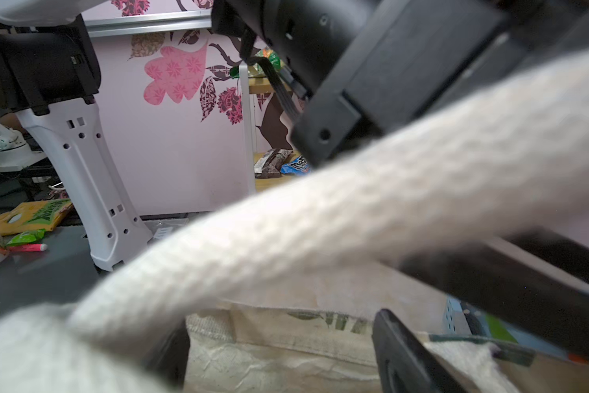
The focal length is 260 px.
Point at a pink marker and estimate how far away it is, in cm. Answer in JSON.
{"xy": [32, 247], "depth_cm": 60.6}
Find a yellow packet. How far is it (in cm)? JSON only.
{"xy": [32, 215], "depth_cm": 70.7}
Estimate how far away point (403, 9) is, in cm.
6.1
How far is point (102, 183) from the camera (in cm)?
30.7
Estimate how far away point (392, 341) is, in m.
0.08
